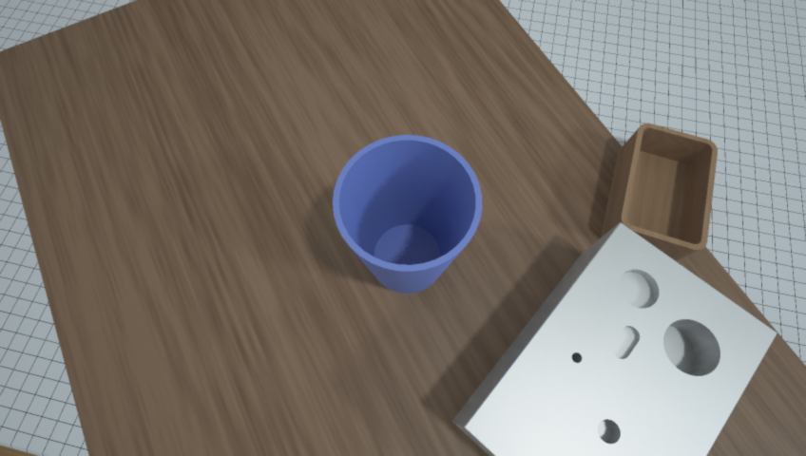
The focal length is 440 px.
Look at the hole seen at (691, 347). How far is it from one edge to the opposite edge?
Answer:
2.8 centimetres.
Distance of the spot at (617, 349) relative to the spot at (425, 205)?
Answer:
13.2 centimetres.
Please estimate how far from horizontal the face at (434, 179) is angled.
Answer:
83°.
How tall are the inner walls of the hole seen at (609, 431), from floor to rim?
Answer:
1.0 centimetres.
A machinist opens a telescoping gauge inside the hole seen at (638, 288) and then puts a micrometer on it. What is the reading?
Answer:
2.1 centimetres.
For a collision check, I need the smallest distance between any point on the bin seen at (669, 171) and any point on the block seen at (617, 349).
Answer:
1.7 centimetres.
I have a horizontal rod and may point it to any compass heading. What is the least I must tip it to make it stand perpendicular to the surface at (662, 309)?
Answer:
90°.
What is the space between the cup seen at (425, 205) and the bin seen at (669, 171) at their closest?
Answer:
10.6 centimetres.
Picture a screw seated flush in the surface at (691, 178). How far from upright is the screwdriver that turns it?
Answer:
89°.
